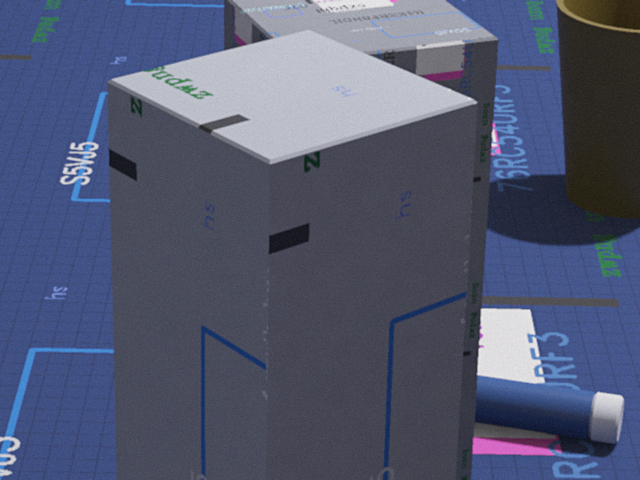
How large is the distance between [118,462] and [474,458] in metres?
0.205

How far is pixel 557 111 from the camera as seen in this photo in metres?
1.075

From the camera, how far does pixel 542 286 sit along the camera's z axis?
88.5 centimetres

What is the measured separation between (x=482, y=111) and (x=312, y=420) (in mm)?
149

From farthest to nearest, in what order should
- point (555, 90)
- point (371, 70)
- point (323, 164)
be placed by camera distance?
1. point (555, 90)
2. point (371, 70)
3. point (323, 164)

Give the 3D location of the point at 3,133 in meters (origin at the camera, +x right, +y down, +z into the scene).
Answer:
(-0.161, -0.054, 1.030)

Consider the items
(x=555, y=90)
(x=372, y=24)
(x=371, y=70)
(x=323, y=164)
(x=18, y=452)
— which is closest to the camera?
(x=323, y=164)

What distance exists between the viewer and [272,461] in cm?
52.5

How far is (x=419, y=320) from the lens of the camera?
543 millimetres

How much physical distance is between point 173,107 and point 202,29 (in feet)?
2.197

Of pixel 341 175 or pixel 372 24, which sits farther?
pixel 372 24

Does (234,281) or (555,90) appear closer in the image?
(234,281)

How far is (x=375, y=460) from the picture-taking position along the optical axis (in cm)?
55.1

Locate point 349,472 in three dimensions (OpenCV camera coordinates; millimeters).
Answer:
(8, 62, 546)

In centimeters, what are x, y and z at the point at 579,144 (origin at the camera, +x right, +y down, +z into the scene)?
(12.1, -4.4, 94.6)

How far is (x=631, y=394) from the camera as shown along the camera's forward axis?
80.0 cm

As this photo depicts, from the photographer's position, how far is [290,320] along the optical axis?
511 millimetres

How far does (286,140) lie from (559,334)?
36.7cm

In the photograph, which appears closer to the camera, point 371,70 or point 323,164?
point 323,164

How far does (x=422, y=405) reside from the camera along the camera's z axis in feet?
1.824

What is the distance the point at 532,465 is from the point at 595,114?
0.769ft

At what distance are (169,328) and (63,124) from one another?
1.689 feet

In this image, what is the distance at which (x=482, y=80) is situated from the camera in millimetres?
633
